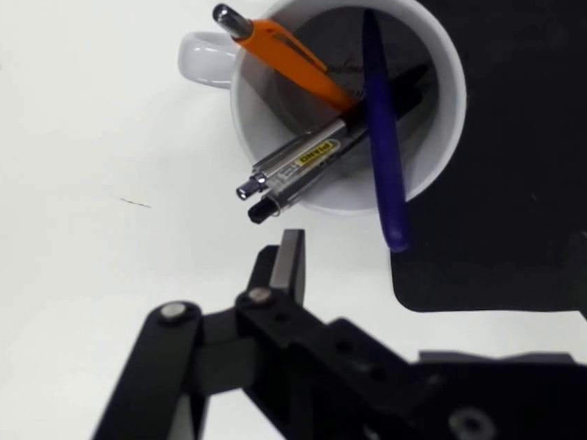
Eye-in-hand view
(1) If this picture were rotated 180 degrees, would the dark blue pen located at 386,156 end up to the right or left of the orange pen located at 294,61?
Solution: left
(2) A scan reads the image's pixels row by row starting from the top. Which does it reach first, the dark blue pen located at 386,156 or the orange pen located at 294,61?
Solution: the orange pen
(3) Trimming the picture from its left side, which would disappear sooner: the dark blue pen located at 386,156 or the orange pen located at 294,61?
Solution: the orange pen
